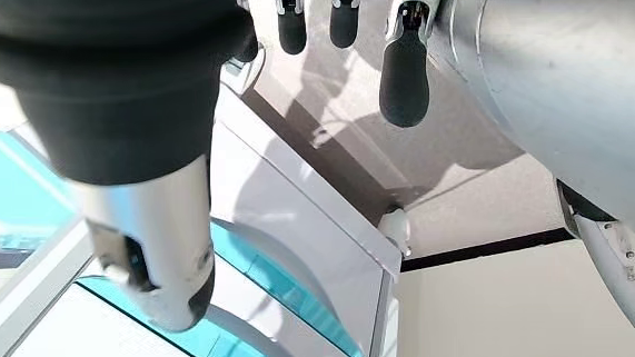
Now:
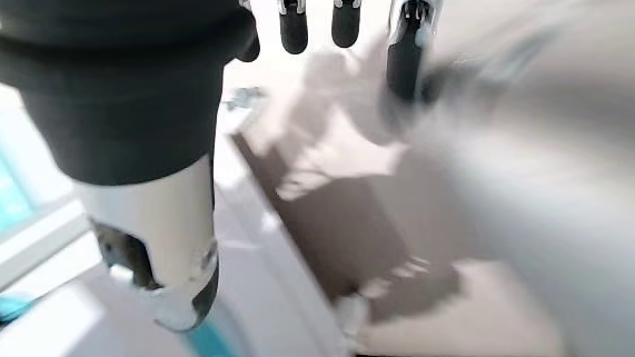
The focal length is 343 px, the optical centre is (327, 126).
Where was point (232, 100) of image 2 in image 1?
[237, 65]
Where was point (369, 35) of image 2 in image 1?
out of view
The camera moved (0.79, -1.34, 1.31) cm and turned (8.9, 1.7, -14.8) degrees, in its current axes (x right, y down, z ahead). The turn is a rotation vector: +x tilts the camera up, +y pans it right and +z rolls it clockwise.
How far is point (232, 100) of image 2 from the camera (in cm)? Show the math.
In image 1: (237, 65)
Lens distortion: small
Without the rotation = (237, 65) rotated by (-8.9, -1.7, 14.8) degrees = (240, 96)
Shift in x = 240 - 232 = 8 px, too small to triangulate
Depth by eye: about 70.7 cm
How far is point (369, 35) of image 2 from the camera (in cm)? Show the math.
In image 1: out of view, so can't triangulate
Depth by eye: about 71.7 cm
